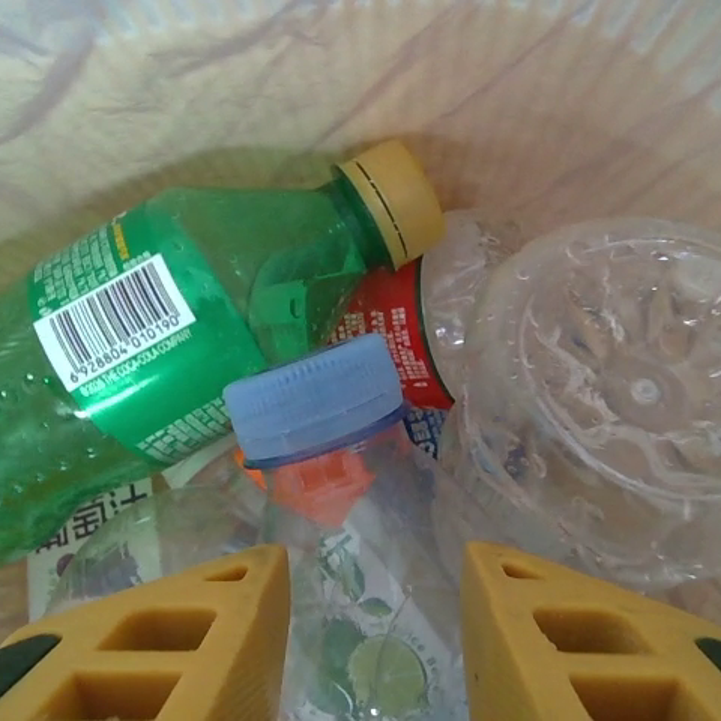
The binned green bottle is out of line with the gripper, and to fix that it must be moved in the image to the right.
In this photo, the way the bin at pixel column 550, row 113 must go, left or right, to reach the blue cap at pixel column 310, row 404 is left.
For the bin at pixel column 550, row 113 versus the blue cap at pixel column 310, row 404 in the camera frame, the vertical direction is up.
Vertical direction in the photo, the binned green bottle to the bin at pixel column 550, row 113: up.
